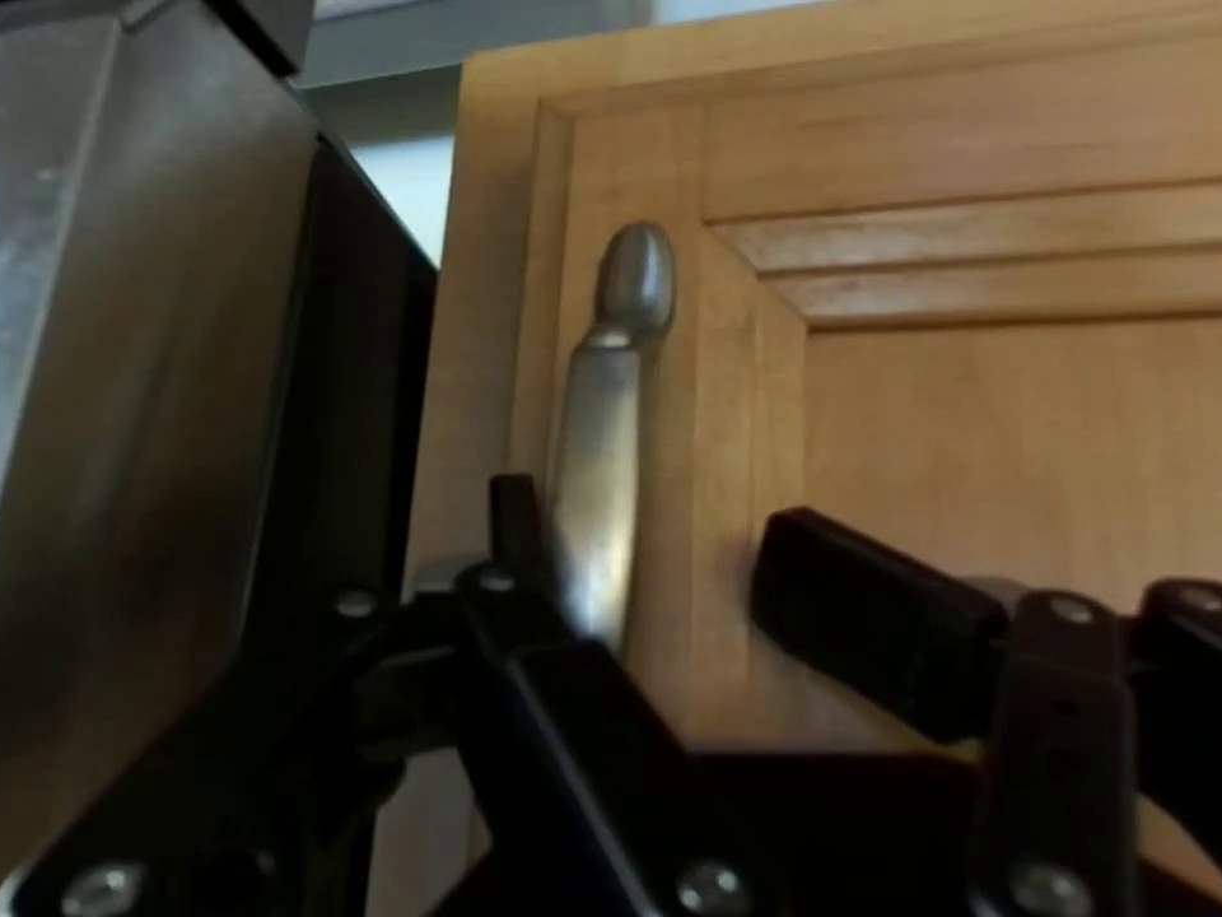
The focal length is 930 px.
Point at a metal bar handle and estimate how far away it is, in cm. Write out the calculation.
Position in the image: (603, 434)
Endpoints: (560, 426), (641, 438)
Span in the image = √((641 − 560)² + (438 − 426)²) = 82 px
True span ≈ 1.3 cm
Depth = focal length × true span ÷ span in the image = 930 × 1.3 ÷ 82 = 14.7 cm
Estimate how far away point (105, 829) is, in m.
0.082
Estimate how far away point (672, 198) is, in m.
0.181
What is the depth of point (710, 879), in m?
0.069
